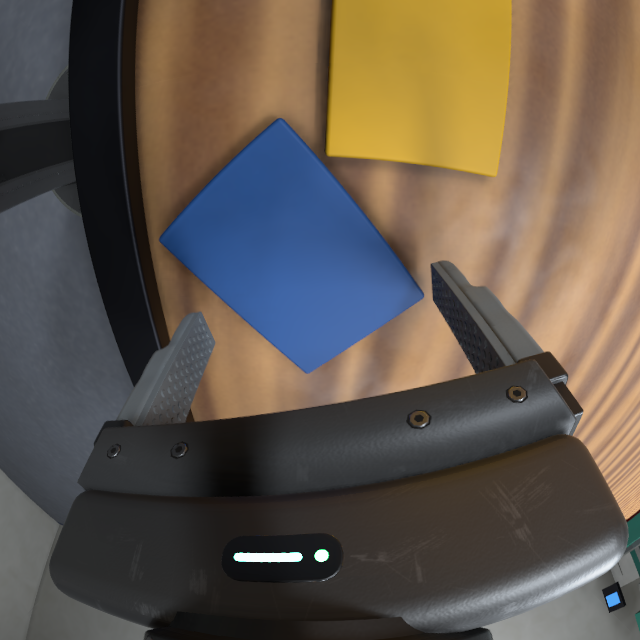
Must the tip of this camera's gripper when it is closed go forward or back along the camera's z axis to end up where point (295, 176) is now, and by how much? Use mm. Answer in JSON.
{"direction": "back", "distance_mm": 26}

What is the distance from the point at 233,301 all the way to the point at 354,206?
0.07 m

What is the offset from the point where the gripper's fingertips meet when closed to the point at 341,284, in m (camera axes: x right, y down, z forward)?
(0.012, -0.010, 0.002)

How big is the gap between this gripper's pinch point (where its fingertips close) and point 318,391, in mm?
74

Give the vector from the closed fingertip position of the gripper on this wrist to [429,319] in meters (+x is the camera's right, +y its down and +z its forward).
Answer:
(0.063, 0.007, 0.024)

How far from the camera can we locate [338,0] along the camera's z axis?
8.4 cm

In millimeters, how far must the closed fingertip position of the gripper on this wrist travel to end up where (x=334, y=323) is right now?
19

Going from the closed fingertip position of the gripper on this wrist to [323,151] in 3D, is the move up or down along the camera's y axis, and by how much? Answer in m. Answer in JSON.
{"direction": "up", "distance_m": 0.065}

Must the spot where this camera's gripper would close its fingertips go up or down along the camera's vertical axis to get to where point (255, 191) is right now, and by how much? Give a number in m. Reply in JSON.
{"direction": "up", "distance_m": 0.047}

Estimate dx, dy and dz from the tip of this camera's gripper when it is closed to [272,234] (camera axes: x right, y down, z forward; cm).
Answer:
(-1.9, -3.1, -1.2)

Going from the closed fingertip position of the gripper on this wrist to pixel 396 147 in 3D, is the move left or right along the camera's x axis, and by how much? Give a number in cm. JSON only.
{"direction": "right", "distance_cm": 3.4}

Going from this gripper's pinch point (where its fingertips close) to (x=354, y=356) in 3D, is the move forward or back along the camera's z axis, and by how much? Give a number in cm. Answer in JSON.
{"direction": "forward", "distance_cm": 3.7}

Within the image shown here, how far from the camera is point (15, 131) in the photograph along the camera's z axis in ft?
1.14

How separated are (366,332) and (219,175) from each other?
106 mm

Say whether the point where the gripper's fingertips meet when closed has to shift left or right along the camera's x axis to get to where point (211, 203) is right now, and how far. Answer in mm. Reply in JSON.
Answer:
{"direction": "left", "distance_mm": 45}

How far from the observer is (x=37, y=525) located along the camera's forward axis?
254.2 cm

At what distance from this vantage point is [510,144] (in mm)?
123

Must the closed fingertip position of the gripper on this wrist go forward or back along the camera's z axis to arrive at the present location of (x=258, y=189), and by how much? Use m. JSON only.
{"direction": "back", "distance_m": 0.024}

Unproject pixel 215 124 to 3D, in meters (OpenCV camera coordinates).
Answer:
(-0.045, -0.084, 0.119)
